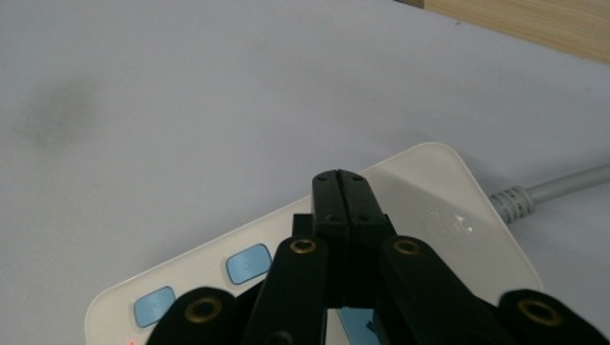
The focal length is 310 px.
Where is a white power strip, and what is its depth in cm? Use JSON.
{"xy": [433, 200], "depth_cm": 11.8}
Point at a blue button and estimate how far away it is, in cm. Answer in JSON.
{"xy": [248, 263], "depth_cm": 12.3}
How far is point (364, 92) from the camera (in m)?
0.167
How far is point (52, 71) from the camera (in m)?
0.221
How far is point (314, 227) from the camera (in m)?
0.076
